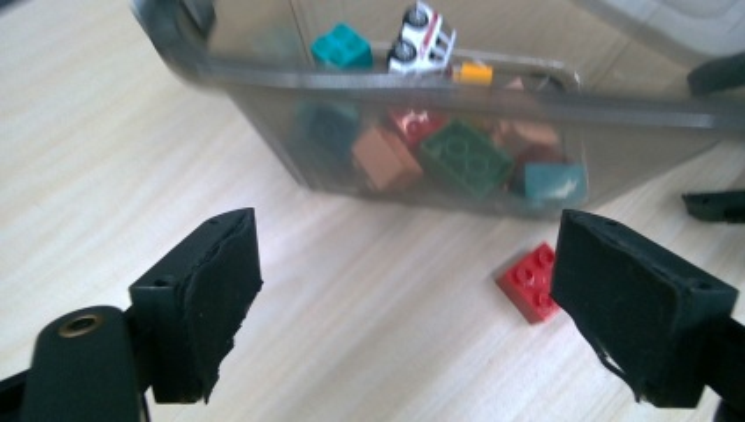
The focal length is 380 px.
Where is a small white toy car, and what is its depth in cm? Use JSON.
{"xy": [422, 36], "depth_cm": 23.8}
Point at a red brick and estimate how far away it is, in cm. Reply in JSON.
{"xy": [529, 282], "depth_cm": 20.0}
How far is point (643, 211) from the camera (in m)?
0.236
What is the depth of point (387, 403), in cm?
20.2
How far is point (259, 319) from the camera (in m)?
0.221
